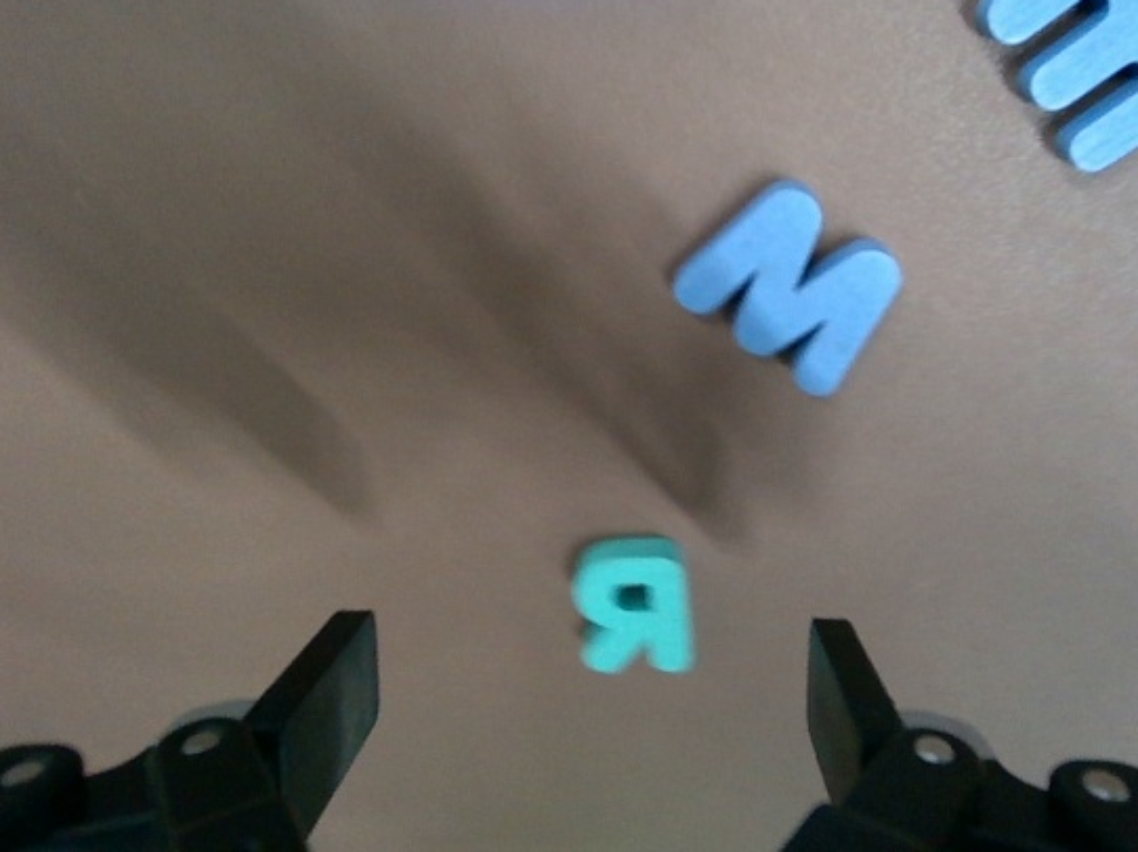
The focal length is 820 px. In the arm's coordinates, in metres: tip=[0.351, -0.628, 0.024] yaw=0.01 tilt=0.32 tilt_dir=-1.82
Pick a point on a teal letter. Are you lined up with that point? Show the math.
Teal letter: at (639, 605)
Where the gripper would land: (607, 591)
Offset right in the image: about 0.007 m
Offset up in the image: about -0.005 m
Image right, in the arm's axes = (cos(yaw), sin(yaw)) = (cos(0.01), sin(0.01)) = (1.000, 0.010)
Image up, in the arm's axes = (-sin(yaw), cos(yaw)) = (-0.010, 1.000)
Move = offset right * image right + offset up * image up = 0.007 * (1.000, 0.010) + (-0.005) * (-0.010, 1.000) = (0.007, -0.005) m
Target = tip + move = (0.351, -0.628) + (0.007, -0.005) = (0.358, -0.633) m
Distance to move = sqrt(0.007^2 + (-0.005)^2) = 0.009 m
Lined up (within 0.02 m)? 0.009 < 0.02, so yes
